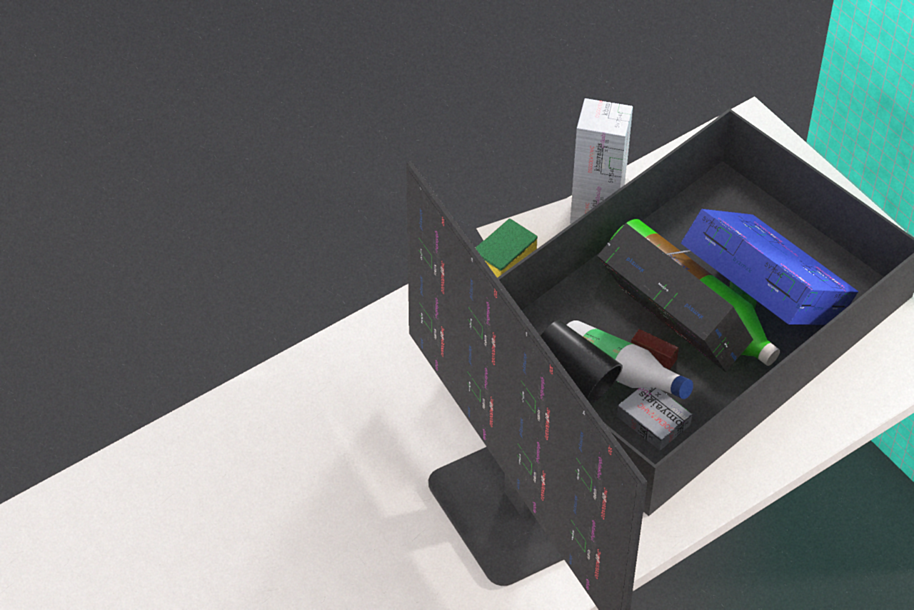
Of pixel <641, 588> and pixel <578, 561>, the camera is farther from pixel <641, 588>.
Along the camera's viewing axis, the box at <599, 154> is 10.9 feet out.
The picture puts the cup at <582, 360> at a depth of 10.2 feet.
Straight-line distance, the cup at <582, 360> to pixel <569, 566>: 1.1 feet.
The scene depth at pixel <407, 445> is 10.4 feet.
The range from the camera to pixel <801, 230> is 11.3 feet.
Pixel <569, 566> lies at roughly 9.7 feet from the camera.
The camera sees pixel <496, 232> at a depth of 11.1 feet.
